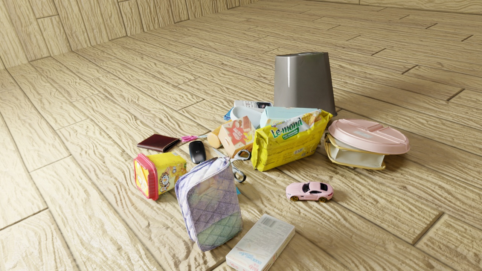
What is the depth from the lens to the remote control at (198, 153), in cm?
113.6
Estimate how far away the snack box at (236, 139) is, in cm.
108.6
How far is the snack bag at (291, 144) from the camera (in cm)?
100.6
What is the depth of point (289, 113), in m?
1.046
